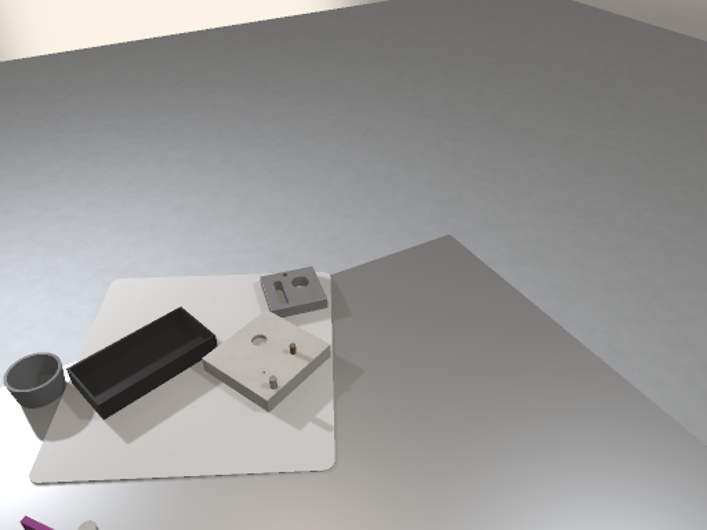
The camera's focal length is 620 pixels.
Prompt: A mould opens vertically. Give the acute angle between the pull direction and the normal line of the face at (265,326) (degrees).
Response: 0

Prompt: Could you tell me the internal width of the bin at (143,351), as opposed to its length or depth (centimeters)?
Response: 10.2

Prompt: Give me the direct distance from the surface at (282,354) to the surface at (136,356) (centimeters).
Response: 26.1

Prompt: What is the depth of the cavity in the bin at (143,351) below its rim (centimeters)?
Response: 3.1

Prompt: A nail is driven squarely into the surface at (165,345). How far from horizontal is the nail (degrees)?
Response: 90

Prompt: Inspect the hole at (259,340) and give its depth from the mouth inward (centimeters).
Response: 0.8

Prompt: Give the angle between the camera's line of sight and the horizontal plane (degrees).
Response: 37

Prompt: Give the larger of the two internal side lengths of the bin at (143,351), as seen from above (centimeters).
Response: 21.1

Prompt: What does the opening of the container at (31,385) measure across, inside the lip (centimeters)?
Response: 7.7

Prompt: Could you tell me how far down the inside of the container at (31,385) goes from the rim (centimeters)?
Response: 4.2

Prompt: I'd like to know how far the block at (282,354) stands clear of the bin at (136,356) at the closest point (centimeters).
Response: 1.7

